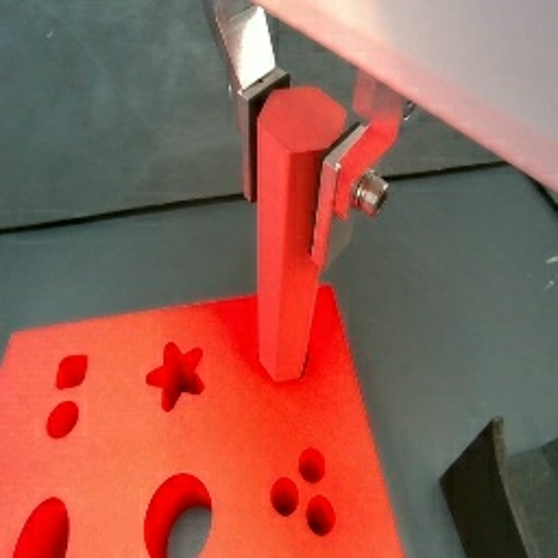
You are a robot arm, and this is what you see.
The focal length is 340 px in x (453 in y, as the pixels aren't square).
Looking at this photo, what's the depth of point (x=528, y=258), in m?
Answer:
0.340m.
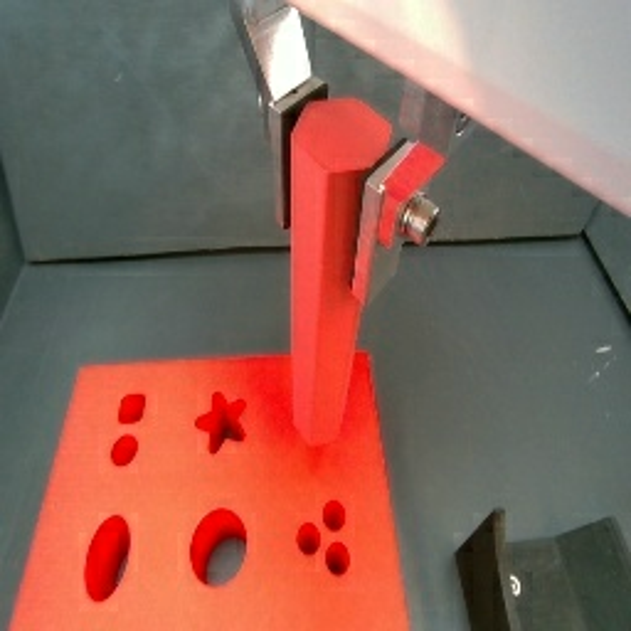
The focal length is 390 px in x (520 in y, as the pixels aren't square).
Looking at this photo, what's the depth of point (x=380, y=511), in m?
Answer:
0.253m.
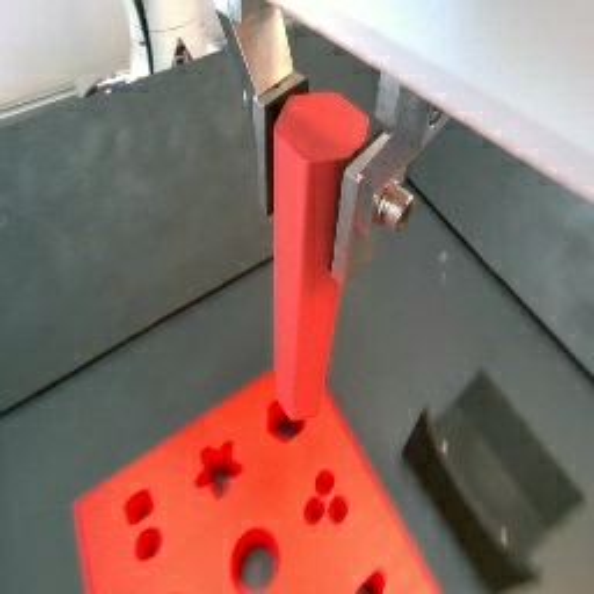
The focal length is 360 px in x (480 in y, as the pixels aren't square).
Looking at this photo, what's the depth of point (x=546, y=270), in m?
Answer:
0.441m.
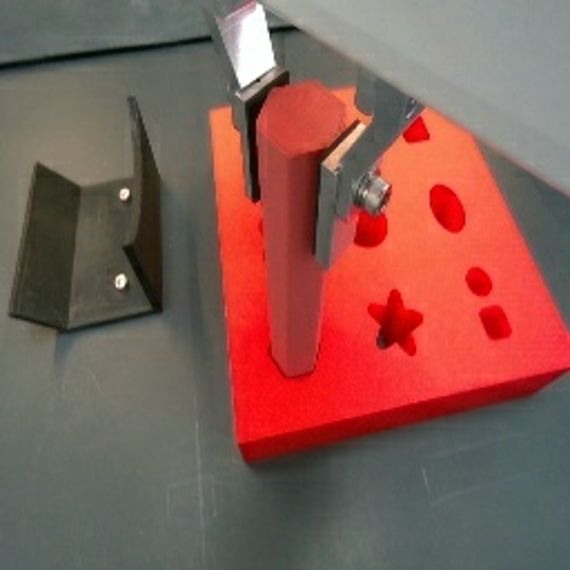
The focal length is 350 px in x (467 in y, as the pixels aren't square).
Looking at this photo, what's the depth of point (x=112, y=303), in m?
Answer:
0.290m.
